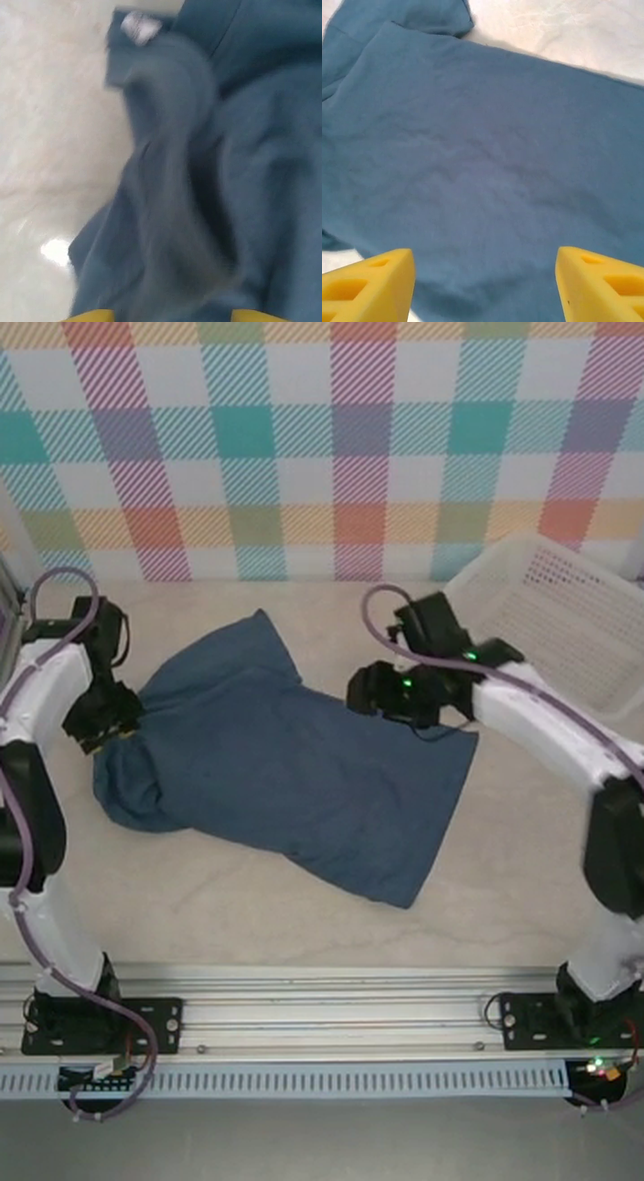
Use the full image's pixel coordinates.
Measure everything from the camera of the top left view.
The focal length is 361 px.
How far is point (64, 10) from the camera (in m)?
0.159
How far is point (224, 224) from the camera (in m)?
0.158
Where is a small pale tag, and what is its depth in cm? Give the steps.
Pixel: (141, 30)
Edges: (129, 37), (149, 17)
Size in pixels = √((149 - 129)² + (37 - 17)²) = 28 px
Actual size ≈ 1.2 cm
Depth = focal length · actual size / size in pixels = 361 · 1.2 / 28 = 15.5 cm
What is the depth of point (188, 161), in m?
0.156
